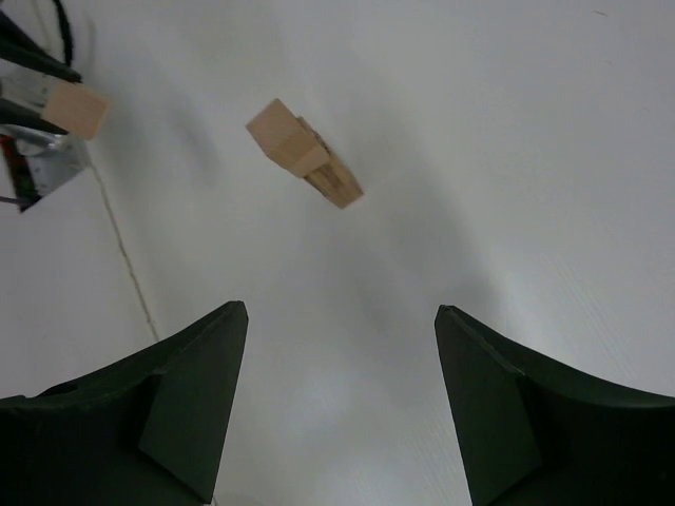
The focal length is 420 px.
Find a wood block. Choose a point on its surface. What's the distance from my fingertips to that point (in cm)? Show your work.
Where the fingertips would meet: pixel (337, 318), depth ~ 14.9 cm
Wood block: pixel (76, 108), depth ~ 27.4 cm
Ahead = object depth - fingertip depth = 27.4 - 14.9 = 12.5 cm
Right of the fingertips ~ -17.7 cm
Down from the fingertips ~ -12.2 cm
Distance = sqrt(ahead**2 + right**2 + down**2) = sqrt(12.5**2 + (-17.7)**2 + (-12.2)**2) = 24.9 cm
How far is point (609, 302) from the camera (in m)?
0.369
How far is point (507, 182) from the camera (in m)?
0.402
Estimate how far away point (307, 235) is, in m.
0.453
